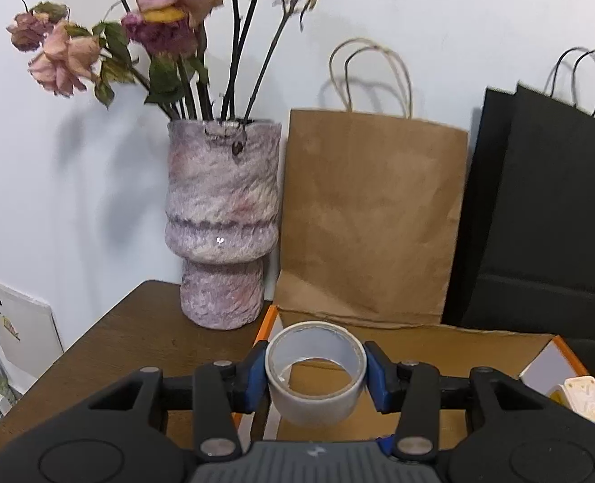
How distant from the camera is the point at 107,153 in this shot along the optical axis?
473 mm

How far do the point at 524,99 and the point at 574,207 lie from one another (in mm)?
126

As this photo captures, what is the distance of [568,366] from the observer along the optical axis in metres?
0.25

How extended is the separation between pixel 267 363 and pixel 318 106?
34.8cm

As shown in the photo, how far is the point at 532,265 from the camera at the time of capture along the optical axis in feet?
0.96

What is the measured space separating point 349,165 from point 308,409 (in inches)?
11.31

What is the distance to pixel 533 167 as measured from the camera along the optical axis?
26.8cm

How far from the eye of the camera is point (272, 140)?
339 mm

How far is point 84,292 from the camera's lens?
582mm

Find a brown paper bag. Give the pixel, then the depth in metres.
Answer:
[369,218], 0.362 metres

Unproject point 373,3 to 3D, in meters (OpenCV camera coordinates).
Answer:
(0.088, -0.302, 0.337)

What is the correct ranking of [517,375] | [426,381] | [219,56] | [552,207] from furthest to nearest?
[219,56] > [517,375] > [552,207] > [426,381]

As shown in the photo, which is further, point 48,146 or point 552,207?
point 48,146

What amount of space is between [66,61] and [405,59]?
0.37m

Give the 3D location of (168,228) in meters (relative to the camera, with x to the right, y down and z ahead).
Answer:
(-0.146, -0.017, 0.361)

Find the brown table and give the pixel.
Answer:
(108, 344)

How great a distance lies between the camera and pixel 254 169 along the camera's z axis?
33.0 centimetres

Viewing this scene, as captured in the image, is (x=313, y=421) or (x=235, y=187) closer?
(x=313, y=421)

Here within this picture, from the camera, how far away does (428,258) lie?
0.36 metres
